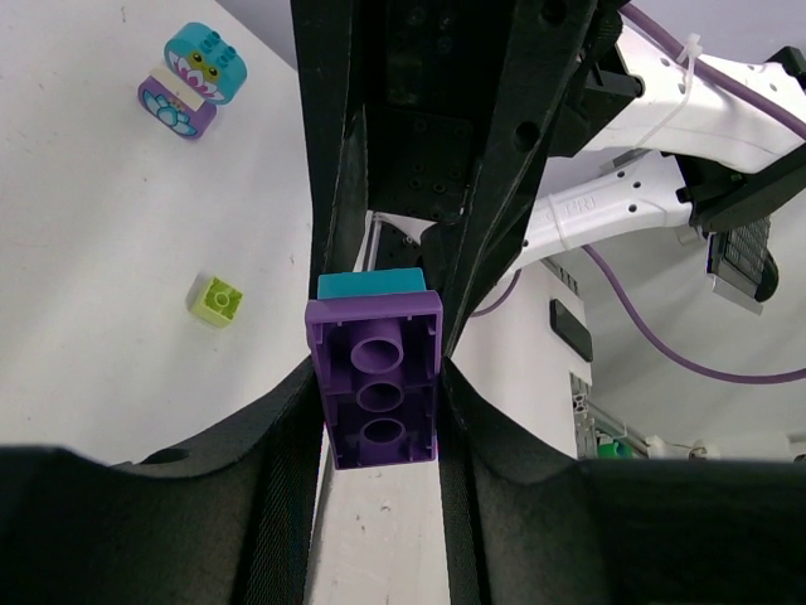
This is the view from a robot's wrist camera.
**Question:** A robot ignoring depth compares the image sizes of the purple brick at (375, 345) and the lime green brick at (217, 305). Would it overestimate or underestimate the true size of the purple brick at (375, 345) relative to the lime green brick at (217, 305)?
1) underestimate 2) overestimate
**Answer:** 2

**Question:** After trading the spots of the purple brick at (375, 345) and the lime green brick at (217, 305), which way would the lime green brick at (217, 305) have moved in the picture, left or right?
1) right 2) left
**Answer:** 1

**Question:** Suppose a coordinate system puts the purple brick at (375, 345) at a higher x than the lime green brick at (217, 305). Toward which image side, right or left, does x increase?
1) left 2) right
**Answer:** 2

